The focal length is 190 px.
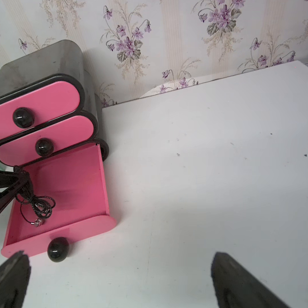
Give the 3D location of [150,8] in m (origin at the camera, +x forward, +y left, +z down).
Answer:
(0.445, 0.010, -0.311)

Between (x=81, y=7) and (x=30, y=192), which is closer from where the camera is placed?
(x=30, y=192)

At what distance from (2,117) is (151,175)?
10.24 inches

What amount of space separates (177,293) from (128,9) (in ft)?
1.683

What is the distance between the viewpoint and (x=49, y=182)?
0.359 metres

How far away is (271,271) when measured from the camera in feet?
0.791

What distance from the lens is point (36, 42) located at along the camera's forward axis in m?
0.440

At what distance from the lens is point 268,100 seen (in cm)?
43.2

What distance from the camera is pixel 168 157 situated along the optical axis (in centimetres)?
37.3

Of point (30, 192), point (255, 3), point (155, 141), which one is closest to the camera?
point (30, 192)

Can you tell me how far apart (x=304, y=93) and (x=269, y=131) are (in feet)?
0.406

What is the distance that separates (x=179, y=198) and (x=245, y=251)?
0.326 ft

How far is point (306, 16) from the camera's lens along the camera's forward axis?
503mm

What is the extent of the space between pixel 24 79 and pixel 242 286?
1.131 feet

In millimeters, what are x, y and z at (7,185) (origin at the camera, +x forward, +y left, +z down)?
(235, 206, 42)

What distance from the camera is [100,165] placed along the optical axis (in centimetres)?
33.0

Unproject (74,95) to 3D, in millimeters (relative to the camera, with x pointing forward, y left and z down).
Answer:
(279, 123, -85)

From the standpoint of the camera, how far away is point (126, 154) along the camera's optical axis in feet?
1.292

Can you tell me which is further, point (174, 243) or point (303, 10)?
point (303, 10)

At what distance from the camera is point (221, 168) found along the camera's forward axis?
341mm

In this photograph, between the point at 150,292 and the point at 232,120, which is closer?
the point at 150,292

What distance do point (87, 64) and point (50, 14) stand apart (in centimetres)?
13.3

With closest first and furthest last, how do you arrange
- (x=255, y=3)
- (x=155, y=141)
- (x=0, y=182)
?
(x=0, y=182), (x=155, y=141), (x=255, y=3)
